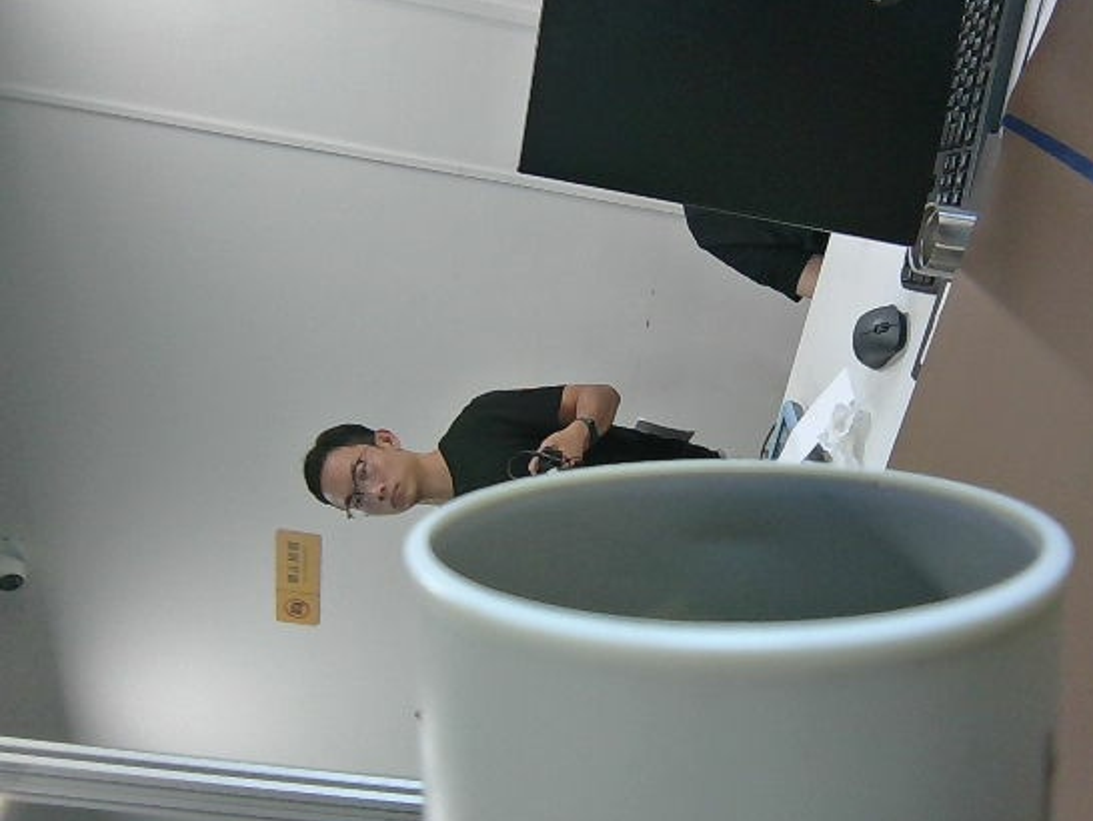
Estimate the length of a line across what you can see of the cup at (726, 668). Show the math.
Real size ~ 8.0 cm
Edge pixels: (421, 668), (1055, 668)
Apparent size = 1055 - 421 = 634 px
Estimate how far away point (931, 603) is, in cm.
15.5
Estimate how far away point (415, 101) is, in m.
2.574
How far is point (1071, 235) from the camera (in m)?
0.571
